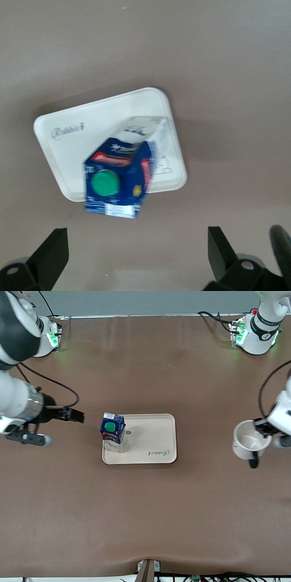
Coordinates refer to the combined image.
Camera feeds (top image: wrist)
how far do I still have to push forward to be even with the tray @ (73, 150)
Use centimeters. Roughly 36.9 cm
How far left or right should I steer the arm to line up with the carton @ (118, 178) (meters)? 0.031 m to the left
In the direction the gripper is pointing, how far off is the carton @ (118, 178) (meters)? Roughly 0.130 m
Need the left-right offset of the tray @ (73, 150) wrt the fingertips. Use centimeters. 16.5 cm to the left
